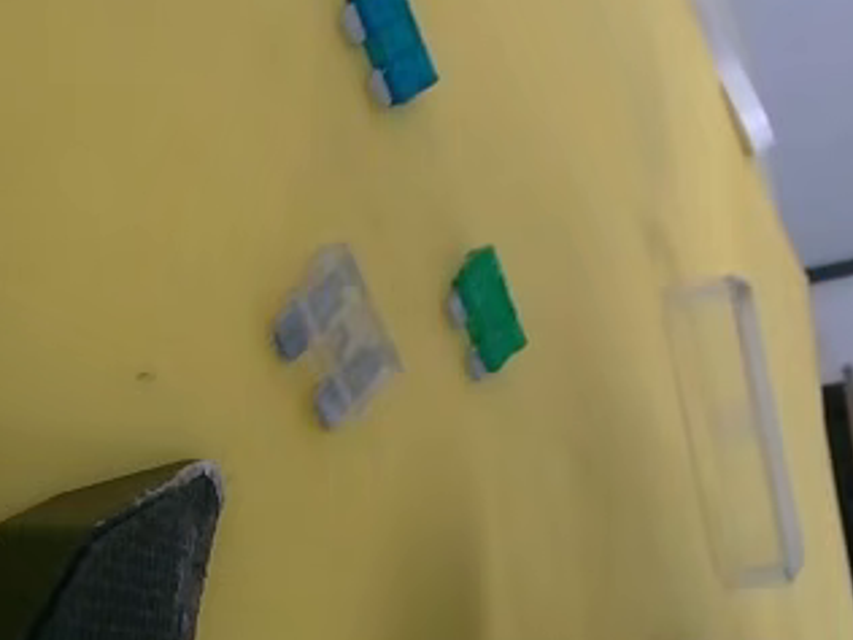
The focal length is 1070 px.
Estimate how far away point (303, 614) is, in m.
0.11
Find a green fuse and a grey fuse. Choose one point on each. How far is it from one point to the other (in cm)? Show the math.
Green fuse: pixel (489, 306), depth ~ 17.3 cm
Grey fuse: pixel (333, 341), depth ~ 12.9 cm
Difference in the image plane ~ 2.1 cm
Depth difference = 17.3 - 12.9 = 4.4 cm
Total distance = sqrt(difference in the image plane**2 + depth difference**2) = sqrt(2.1**2 + 4.4**2) = 4.9 cm
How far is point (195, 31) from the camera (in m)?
0.12
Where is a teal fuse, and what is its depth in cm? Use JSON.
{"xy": [390, 36], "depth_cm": 15.7}
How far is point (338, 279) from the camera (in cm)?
13.2
